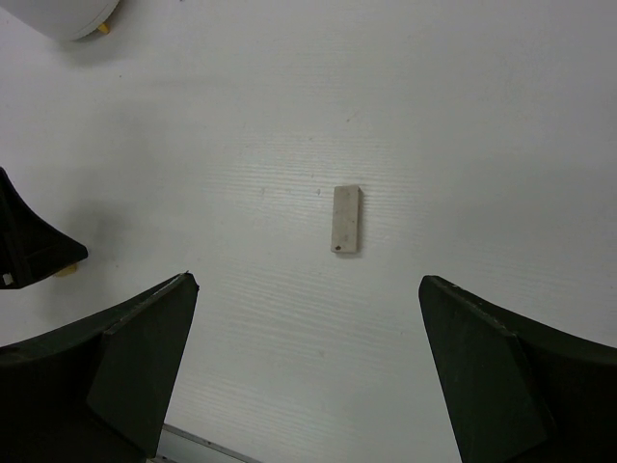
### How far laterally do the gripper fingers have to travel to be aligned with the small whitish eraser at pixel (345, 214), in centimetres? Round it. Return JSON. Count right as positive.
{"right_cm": 3}

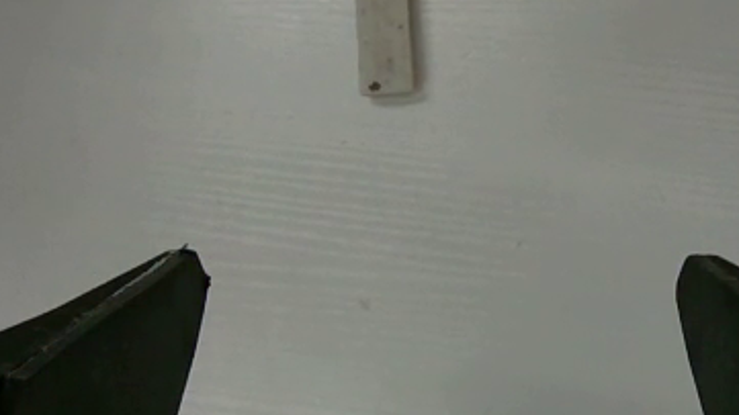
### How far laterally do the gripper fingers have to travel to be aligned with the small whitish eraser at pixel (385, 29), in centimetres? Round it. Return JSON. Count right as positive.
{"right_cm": -2}

